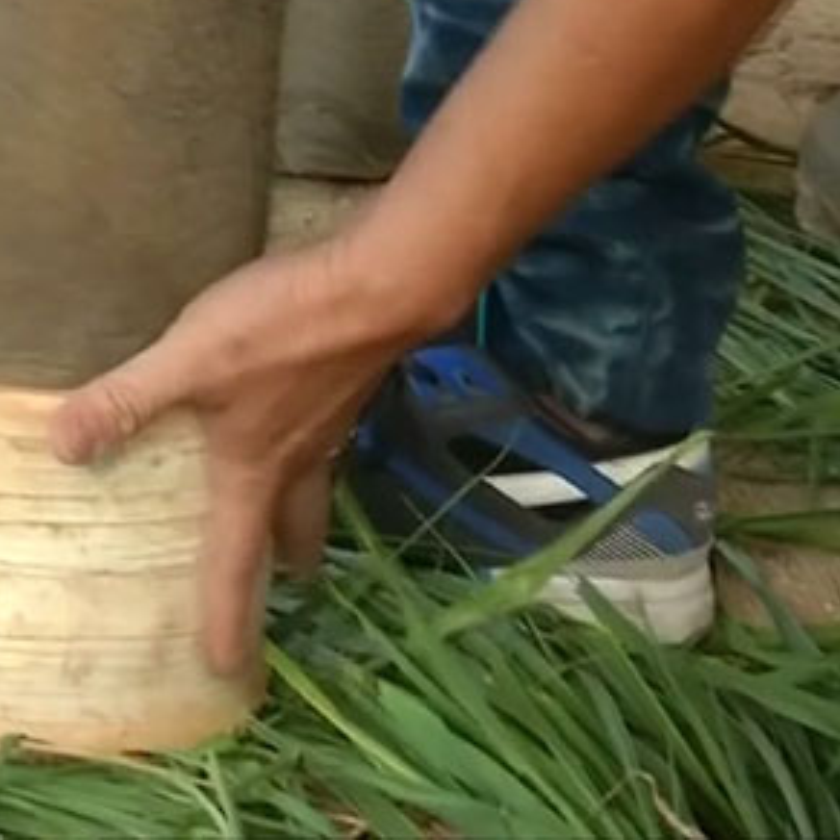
How wide is the blue and gray sneaker located at <535, 489> where the fingers would close on it?
approx. 10 centimeters

